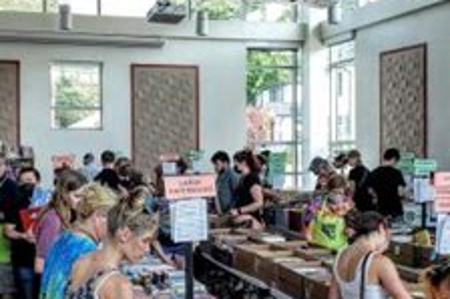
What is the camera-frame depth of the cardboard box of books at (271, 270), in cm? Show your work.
Edges: (285, 254), (266, 284)
Real span parallel to the image plane ≈ 27.1 cm
Apparent span = √((285 − 266)² + (284 − 254)²) = 36 px
Focal length ≈ 800 px
Depth = focal length × real span ÷ apparent span = 800 × 27.1 ÷ 36 = 602.2 cm
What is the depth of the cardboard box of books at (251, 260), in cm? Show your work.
Edges: (232, 264), (274, 253)
Real span parallel to the image plane ≈ 35.2 cm
Apparent span = √((274 − 232)² + (264 − 253)²) = 43 px
Depth = focal length × real span ÷ apparent span = 800 × 35.2 ÷ 43 = 654.9 cm
